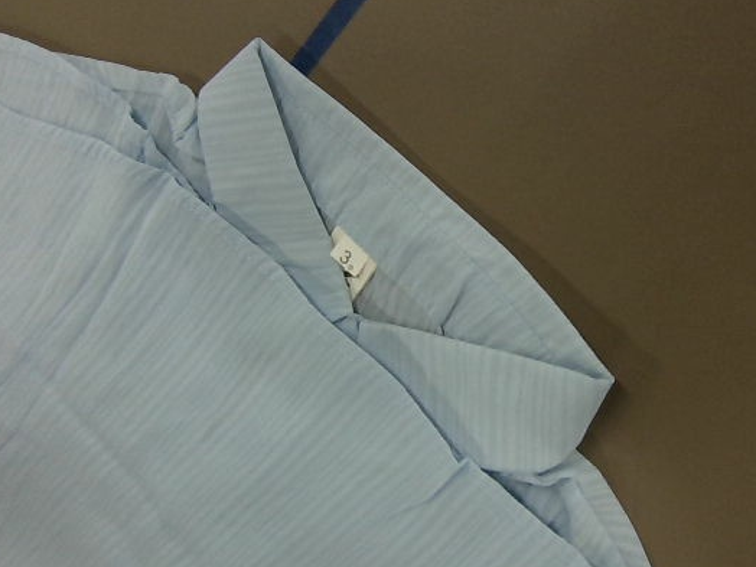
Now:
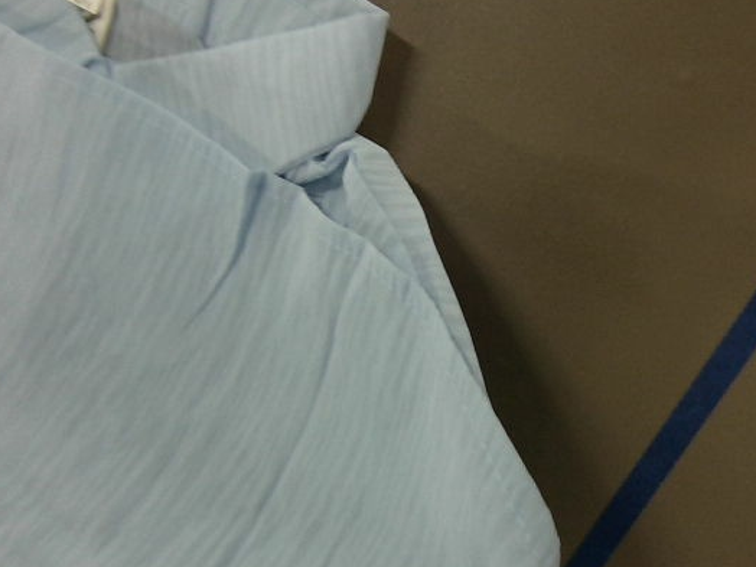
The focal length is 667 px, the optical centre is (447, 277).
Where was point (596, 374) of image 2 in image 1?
out of view
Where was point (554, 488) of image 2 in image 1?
out of view
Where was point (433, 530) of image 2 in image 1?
out of view
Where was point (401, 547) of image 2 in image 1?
out of view
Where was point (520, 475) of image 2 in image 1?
out of view
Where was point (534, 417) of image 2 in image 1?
out of view
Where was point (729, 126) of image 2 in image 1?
out of view
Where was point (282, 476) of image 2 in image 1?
out of view
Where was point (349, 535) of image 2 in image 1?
out of view
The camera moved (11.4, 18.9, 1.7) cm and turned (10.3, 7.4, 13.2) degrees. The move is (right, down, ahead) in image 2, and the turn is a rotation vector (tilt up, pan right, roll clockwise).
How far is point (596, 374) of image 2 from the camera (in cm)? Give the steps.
Match in image 1: out of view, so can't triangulate
Estimated depth ≈ 21.9 cm
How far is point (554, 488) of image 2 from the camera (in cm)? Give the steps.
Match in image 1: out of view, so can't triangulate
Estimated depth ≈ 22.3 cm
